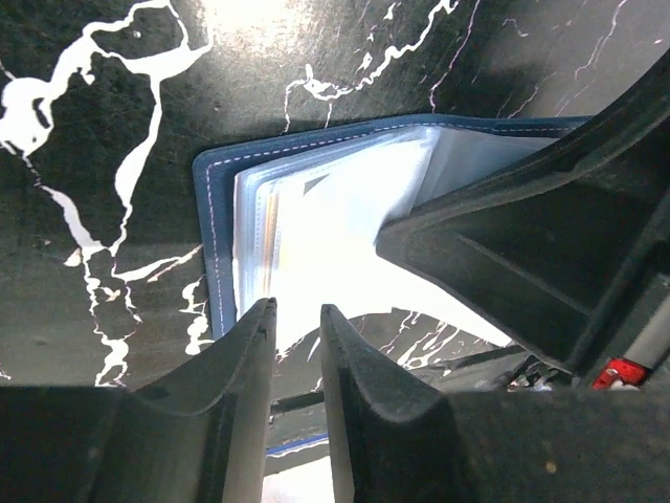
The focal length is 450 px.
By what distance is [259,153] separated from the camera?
134 millimetres

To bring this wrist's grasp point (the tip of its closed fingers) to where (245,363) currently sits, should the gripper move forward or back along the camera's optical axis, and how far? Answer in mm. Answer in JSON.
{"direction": "back", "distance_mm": 58}

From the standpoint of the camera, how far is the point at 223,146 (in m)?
0.129

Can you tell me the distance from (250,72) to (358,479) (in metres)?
0.098

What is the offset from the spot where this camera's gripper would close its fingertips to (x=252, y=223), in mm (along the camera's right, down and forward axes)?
(-14, -29, 2)

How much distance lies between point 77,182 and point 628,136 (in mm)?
137

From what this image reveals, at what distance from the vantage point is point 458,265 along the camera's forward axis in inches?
6.54

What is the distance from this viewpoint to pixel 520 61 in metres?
0.156

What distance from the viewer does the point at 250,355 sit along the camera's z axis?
0.315 ft

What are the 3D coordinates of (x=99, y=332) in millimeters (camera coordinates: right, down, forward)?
(-89, 31, 165)

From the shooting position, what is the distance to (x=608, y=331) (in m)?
0.127

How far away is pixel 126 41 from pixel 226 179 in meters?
0.048

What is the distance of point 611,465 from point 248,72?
112 mm

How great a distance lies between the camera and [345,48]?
0.124 metres

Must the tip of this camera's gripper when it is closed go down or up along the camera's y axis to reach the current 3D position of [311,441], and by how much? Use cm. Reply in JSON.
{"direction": "down", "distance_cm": 14.0}

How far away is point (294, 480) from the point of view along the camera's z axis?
44.5 centimetres

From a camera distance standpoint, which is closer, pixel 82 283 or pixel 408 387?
pixel 408 387

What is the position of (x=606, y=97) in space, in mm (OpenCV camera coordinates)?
(112, -63, 194)

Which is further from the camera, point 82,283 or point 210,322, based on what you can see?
point 210,322

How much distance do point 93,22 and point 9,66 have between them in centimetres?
2.0

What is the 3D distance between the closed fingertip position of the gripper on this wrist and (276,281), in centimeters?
3.3

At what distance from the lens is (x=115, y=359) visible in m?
0.181

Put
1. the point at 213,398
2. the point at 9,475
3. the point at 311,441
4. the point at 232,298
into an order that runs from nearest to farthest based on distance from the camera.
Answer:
1. the point at 9,475
2. the point at 213,398
3. the point at 232,298
4. the point at 311,441

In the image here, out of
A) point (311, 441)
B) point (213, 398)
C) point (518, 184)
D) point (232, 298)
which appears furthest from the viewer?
point (311, 441)

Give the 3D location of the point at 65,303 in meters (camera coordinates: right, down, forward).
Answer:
(-0.091, 0.018, 0.146)

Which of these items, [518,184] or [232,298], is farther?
[232,298]

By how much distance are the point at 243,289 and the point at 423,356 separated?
0.659 ft
